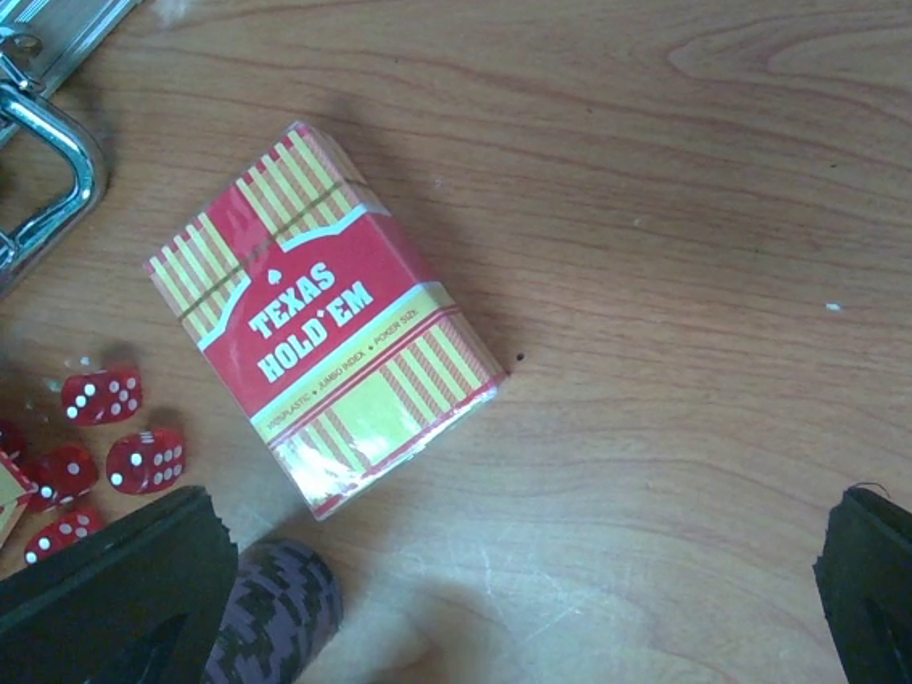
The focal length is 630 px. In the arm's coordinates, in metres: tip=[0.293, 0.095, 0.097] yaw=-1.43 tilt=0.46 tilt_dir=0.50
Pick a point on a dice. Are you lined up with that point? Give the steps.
Dice: pixel (145, 459)
Spot straight below the gripper: (576, 407)
Error right in the picture ≈ -0.129 m
Error up in the picture ≈ -0.019 m
Picture right, in the arm's axes = (cos(yaw), sin(yaw)) = (cos(-1.43), sin(-1.43)) = (0.140, -0.990)
Picture up, in the arm's axes = (-sin(yaw), cos(yaw)) = (0.990, 0.140)
Move = error right × picture right + error up × picture up = -0.129 × (0.140, -0.990) + (-0.019) × (0.990, 0.140) = (-0.037, 0.125) m
Target = tip + move = (0.293, 0.095) + (-0.037, 0.125) = (0.256, 0.220) m
Distance to move = √((-0.037)² + 0.125²) = 0.130 m
Lined up (within 0.02 m)? 0.130 ≥ 0.02, so no
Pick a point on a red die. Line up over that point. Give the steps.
Red die: pixel (61, 473)
Spot straight below the gripper: (576, 407)
Error right in the picture ≈ -0.163 m
Error up in the picture ≈ -0.027 m
Picture right, in the arm's axes = (cos(yaw), sin(yaw)) = (cos(-1.43), sin(-1.43)) = (0.140, -0.990)
Picture up, in the arm's axes = (-sin(yaw), cos(yaw)) = (0.990, 0.140)
Move = error right × picture right + error up × picture up = -0.163 × (0.140, -0.990) + (-0.027) × (0.990, 0.140) = (-0.050, 0.158) m
Target = tip + move = (0.293, 0.095) + (-0.050, 0.158) = (0.243, 0.253) m
Distance to move = √((-0.050)² + 0.158²) = 0.166 m
Lined up already (within 0.02 m)? 0.166 ≥ 0.02, so no
